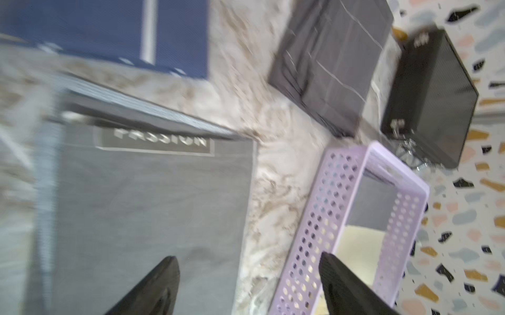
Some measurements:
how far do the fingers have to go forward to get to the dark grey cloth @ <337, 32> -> Approx. 29.1 cm
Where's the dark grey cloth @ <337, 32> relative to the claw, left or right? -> Right
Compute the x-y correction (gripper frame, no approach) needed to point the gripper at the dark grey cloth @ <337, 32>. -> 14.6 cm to the right, 13.4 cm up
